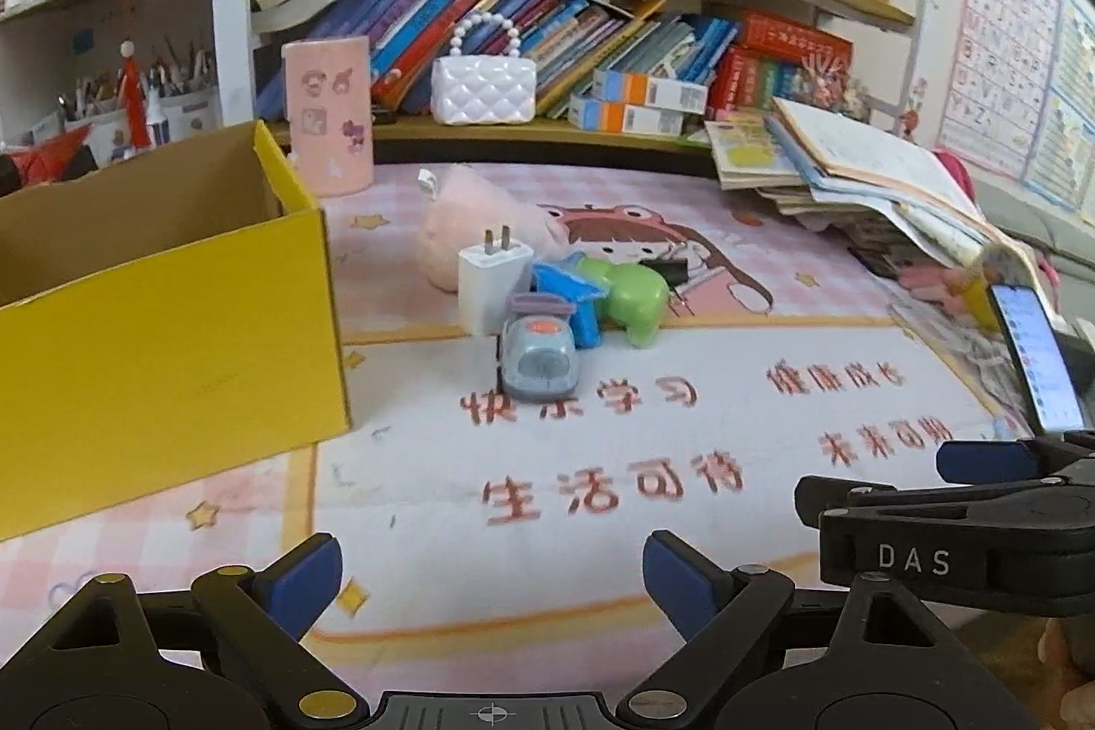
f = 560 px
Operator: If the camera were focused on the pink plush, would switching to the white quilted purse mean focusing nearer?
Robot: No
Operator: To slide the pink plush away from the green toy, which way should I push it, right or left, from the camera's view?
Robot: Left
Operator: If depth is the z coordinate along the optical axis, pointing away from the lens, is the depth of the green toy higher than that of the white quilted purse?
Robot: No
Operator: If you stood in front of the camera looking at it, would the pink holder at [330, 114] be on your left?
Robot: No
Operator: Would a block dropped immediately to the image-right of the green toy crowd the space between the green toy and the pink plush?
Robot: No
